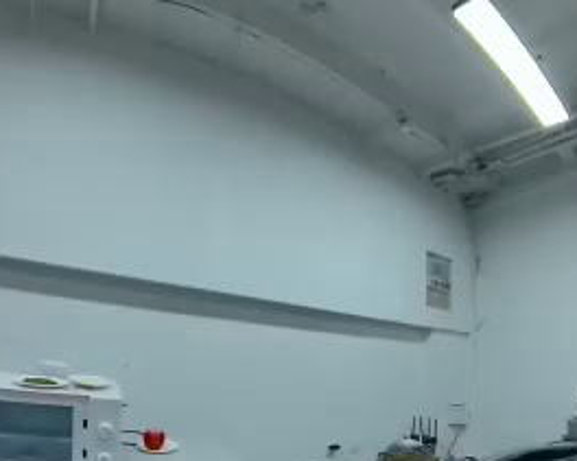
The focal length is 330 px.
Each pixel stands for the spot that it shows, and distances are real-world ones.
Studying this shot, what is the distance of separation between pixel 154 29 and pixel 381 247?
2.420 meters

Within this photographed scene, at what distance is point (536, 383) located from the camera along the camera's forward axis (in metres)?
2.424

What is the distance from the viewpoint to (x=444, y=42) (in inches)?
88.44

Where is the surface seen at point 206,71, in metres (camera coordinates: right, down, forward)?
(-0.598, -1.175, 2.392)

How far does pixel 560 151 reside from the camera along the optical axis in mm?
2784

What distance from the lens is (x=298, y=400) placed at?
2.193m

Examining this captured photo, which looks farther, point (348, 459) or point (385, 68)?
point (385, 68)

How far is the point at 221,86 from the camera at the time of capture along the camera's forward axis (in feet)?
7.947

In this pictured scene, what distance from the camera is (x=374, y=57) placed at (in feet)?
8.153

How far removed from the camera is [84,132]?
1.867m

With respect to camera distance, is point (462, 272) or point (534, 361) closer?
point (534, 361)

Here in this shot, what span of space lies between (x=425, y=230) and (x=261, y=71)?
6.859ft

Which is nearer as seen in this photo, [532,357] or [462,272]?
[532,357]

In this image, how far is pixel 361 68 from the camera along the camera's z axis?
2528mm

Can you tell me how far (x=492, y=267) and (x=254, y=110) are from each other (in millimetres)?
2950

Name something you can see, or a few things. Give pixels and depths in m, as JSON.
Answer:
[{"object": "microwave", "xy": [33, 433], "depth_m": 0.794}]

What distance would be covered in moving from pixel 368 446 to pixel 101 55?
3590 millimetres

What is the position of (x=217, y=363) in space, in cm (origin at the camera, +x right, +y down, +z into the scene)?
(-47.7, 84.7, 200.5)
